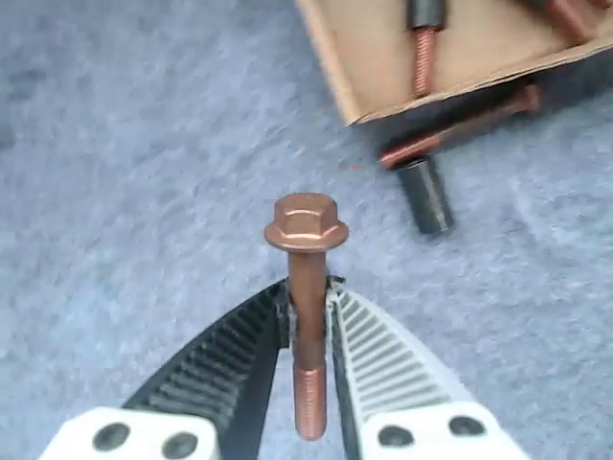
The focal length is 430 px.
Tell which is farther away: the loose bolt seen at (460,129) or the copper bolt seen at (306,225).
=> The loose bolt
What's the range from the camera to the sleeve seen at (426,196)?
=> 205 millimeters
Estimate the camera's range to the surface at (119,113).
=> 216 millimeters
Any idea how far the surface at (469,430) is from the loose bolt seen at (460,129)?
=> 151 millimeters
